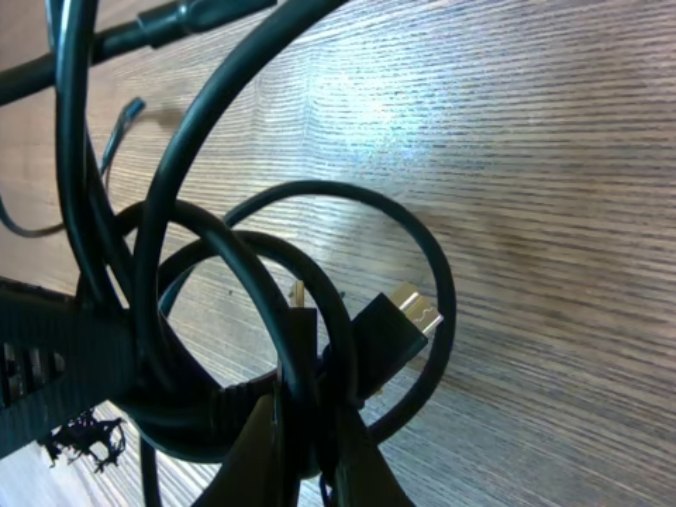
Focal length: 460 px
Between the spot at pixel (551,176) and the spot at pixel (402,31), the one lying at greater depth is the spot at pixel (402,31).
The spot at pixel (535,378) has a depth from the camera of 144 mm.
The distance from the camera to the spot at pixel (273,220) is 216 mm.
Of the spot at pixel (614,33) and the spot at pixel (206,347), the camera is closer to the spot at pixel (614,33).
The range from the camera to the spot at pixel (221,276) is 243 mm.
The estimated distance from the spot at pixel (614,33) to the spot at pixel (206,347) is 227 mm.
